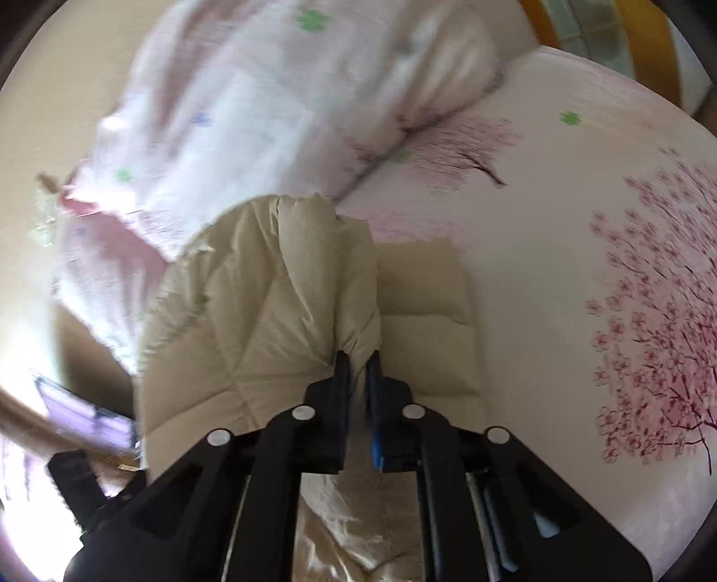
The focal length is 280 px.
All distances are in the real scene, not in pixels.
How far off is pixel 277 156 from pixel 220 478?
0.252 meters

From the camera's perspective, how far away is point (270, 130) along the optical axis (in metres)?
0.204

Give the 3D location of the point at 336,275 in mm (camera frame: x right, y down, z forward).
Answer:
(-10, -8, 125)

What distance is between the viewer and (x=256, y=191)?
0.841 ft

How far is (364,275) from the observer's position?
0.128m

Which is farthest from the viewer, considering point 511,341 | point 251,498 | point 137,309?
point 137,309

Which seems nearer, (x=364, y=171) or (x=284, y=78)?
(x=284, y=78)

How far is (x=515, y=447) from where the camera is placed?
0.195 ft

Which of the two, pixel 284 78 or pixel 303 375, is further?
pixel 284 78

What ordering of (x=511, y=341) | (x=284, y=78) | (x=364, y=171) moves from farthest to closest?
(x=364, y=171)
(x=284, y=78)
(x=511, y=341)

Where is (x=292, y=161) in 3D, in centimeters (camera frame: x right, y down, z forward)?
(-6.3, -12.6, 23.5)

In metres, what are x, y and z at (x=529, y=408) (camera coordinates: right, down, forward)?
(0.087, 0.059, 0.111)

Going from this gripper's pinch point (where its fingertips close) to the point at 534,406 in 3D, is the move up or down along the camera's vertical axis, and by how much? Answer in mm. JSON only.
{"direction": "down", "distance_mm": 21}

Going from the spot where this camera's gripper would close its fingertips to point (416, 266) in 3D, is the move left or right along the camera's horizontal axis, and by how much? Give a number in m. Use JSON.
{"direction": "right", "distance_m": 0.033}

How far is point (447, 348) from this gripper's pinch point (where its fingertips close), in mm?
46

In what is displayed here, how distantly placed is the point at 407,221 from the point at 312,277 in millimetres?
133

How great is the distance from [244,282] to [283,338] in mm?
40

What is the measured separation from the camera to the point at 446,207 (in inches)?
8.04

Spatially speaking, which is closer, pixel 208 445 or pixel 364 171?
pixel 208 445

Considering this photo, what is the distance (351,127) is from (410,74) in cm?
7.9

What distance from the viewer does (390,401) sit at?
0.086 meters

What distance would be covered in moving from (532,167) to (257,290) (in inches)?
8.38

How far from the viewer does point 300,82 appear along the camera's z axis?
0.173 metres

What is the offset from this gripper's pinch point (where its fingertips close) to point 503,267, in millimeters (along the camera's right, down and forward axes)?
(89, -53, 25)

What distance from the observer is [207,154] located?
0.697 feet

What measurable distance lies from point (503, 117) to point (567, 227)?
0.497 ft

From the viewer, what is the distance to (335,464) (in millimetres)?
66
